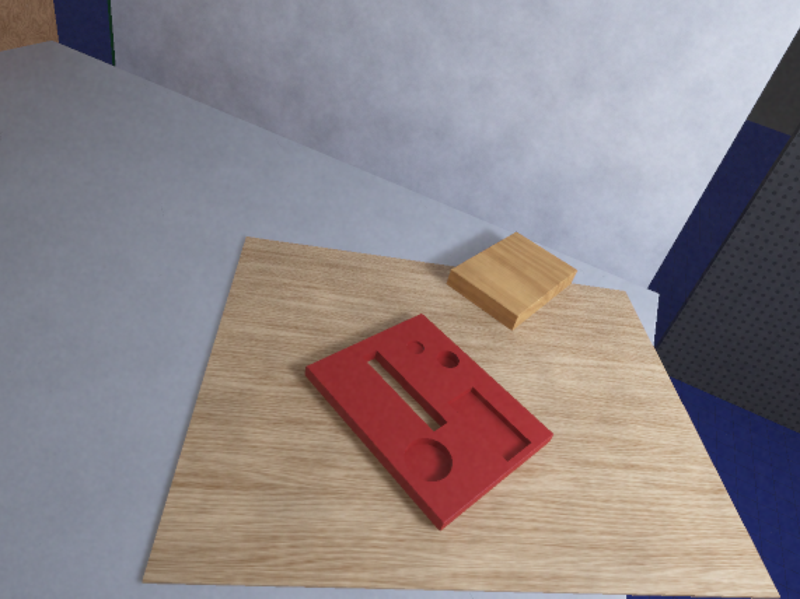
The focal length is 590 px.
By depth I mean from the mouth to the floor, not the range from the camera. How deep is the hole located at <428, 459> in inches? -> 0.3
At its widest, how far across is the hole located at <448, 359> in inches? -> 0.9
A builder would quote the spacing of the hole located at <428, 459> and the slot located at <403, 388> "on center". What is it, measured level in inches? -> 3.0
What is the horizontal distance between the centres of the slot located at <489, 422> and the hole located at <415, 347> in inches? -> 4.2
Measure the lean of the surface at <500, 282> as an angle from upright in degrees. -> 90
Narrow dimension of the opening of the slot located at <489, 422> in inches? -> 1.4
